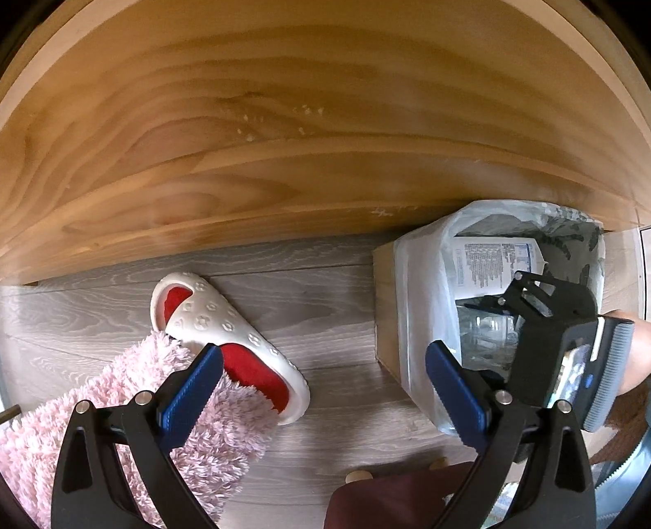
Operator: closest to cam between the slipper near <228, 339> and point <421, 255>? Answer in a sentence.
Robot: Between the slipper near <228, 339> and point <421, 255>, the one that comes first in depth is point <421, 255>.
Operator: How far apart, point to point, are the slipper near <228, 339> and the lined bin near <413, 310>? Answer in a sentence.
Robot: The straight-line distance between the slipper near <228, 339> and the lined bin near <413, 310> is 8.2in.
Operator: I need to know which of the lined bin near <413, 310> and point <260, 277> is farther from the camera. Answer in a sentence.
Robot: Of the lined bin near <413, 310> and point <260, 277>, the camera is farther from point <260, 277>.
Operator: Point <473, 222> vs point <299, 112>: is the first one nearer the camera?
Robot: no
